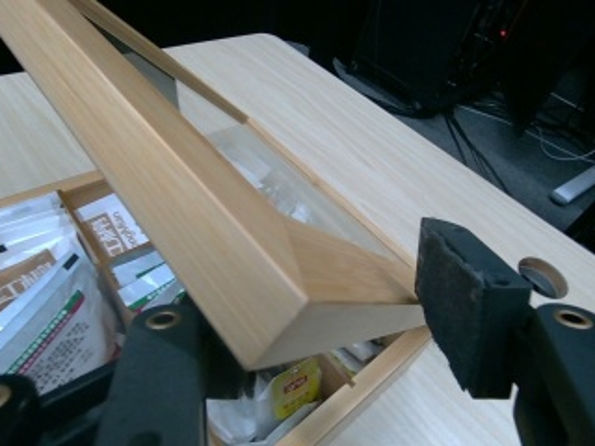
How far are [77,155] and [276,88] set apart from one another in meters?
0.270

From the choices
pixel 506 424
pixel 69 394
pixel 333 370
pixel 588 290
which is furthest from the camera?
pixel 588 290

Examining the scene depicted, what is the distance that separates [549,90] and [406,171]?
1.328 metres

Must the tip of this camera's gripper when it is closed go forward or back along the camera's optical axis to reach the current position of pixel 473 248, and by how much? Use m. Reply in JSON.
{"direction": "back", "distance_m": 0.029}

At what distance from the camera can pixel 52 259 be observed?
253mm

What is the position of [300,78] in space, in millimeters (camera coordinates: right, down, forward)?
(4, -208, 583)

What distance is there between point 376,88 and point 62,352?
5.883 ft

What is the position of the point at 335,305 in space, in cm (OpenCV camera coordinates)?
(0.6, 1.3, 6.5)

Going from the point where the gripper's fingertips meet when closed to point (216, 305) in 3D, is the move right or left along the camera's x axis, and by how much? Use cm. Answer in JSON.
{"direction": "left", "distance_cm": 2.4}

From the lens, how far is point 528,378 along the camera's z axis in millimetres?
67

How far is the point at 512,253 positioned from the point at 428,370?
0.579 ft

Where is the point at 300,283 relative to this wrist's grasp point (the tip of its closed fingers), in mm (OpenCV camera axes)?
(-11, 2, -53)

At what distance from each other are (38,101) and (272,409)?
1.418 feet

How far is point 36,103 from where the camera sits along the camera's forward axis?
17.57 inches

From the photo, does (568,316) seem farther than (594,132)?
No

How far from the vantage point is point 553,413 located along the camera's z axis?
6.3cm

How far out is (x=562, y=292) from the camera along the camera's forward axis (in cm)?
38.2

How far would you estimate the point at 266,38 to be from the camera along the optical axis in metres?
0.661

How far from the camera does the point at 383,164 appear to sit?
1.554ft

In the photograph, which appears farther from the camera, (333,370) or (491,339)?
(333,370)

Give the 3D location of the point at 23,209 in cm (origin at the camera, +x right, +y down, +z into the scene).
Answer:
(-17.0, -0.9, 25.3)

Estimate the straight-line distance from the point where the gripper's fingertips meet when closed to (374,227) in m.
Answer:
0.173

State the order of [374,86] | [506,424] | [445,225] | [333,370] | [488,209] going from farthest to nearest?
[374,86], [488,209], [506,424], [333,370], [445,225]

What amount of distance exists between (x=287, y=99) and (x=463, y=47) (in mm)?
1443

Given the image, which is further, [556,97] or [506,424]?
[556,97]

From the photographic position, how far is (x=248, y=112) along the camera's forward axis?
50.0 cm

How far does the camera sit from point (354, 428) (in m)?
0.265
